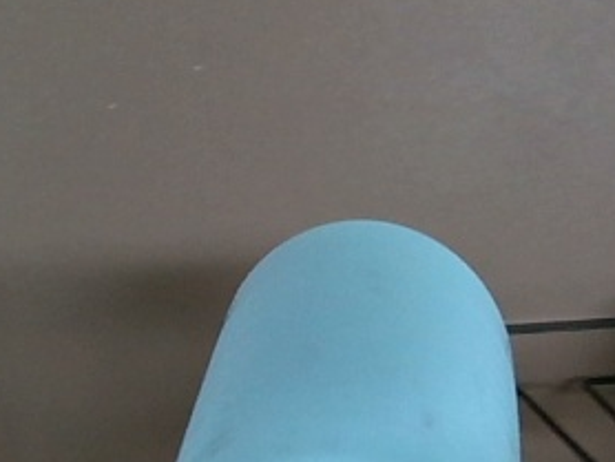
### Say the depth of the spot at (295, 173). (Unit: m) Answer in JSON.
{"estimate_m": 0.376}

### Is the spot at (439, 186) or the spot at (436, 350) the nearer one? Answer in JSON.
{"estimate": "spot at (436, 350)"}

### Let me know the depth of the spot at (98, 87). (Unit: m) Answer in JSON.
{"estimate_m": 0.375}

### Give me the depth of the spot at (452, 120). (Unit: m) Answer in JSON.
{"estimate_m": 0.372}

### How much distance separates the camera from the spot at (74, 217)? (Unit: m) Answer in JSON.
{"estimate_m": 0.381}

### How far is the spot at (580, 328) from where the picture was taken? (Unit: m) Answer in JSON.
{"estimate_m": 0.377}

### how far between the spot at (439, 186) and the spot at (74, 217)
(Unit: m) Answer in JSON.
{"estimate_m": 0.158}

